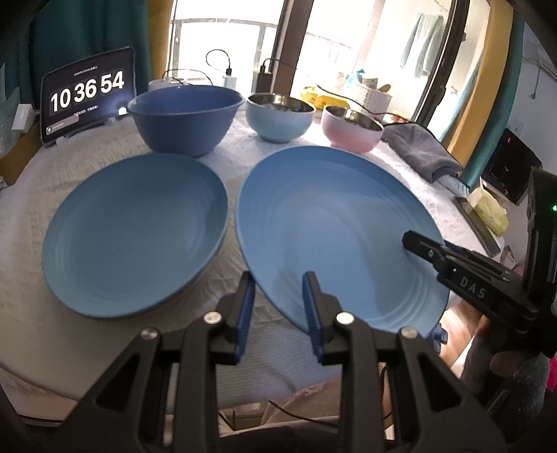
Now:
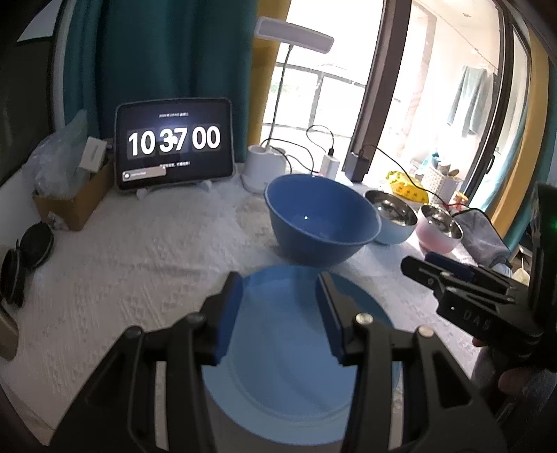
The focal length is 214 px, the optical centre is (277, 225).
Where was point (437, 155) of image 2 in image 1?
[362, 71]
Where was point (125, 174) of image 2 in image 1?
[48, 129]
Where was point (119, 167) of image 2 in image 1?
[43, 124]
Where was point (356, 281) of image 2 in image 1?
[227, 170]
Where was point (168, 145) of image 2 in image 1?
[81, 96]
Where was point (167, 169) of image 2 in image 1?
[80, 116]
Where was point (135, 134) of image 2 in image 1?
[55, 94]
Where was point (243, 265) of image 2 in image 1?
hidden
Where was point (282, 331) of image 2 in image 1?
[126, 212]
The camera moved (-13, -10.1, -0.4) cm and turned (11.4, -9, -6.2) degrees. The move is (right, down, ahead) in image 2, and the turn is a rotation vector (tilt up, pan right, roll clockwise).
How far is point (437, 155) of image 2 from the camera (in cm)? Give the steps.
In image 1: (362, 71)
Lens distortion: too large to triangulate
Depth by eye: about 49.9 cm
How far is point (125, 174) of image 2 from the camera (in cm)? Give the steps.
In image 1: (48, 129)
Lens distortion: too large to triangulate
Depth by eye: about 31.6 cm
